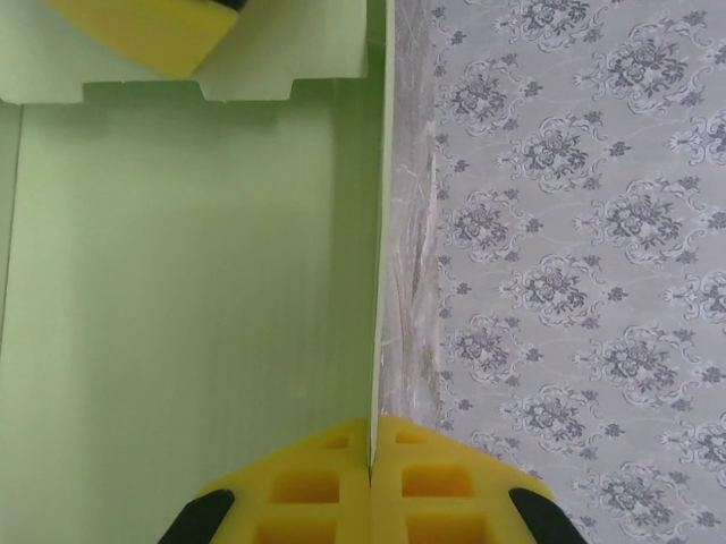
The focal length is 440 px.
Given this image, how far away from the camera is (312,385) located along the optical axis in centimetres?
12.2

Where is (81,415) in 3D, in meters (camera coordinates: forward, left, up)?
(0.125, 0.081, -0.041)

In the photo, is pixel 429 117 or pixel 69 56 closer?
pixel 69 56

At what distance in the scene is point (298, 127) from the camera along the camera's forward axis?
12.1 centimetres

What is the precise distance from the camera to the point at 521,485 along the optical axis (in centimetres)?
6.4

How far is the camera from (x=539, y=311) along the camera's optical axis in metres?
0.392

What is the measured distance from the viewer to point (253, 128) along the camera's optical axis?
4.77 inches

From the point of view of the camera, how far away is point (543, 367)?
0.395 metres

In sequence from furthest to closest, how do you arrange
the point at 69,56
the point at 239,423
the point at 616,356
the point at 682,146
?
1. the point at 616,356
2. the point at 682,146
3. the point at 239,423
4. the point at 69,56

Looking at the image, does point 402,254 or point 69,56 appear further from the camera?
point 402,254

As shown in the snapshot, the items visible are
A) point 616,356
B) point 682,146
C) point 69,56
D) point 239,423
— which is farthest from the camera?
point 616,356

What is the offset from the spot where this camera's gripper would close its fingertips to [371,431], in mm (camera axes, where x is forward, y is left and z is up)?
(-16, 0, 8)

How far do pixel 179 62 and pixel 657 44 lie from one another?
38.1 centimetres

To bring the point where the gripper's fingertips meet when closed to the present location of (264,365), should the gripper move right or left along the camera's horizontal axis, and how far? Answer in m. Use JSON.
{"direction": "left", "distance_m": 0.029}

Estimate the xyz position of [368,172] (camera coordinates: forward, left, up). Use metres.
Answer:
(0.121, -0.001, 0.027)

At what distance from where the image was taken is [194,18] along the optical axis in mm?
66

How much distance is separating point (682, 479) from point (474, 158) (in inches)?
12.44

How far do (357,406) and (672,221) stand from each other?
33.0cm

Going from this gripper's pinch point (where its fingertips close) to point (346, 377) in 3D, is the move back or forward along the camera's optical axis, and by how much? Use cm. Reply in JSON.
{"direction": "forward", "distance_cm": 2.8}

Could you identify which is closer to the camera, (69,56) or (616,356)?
(69,56)

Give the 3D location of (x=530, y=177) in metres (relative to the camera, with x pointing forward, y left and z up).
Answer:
(0.384, -0.144, 0.083)

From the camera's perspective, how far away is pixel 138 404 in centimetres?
12.5

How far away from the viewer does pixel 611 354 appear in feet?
1.201

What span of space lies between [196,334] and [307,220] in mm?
45

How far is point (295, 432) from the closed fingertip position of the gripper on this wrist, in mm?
36

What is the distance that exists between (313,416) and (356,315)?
30mm

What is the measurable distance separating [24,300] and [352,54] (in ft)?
0.369
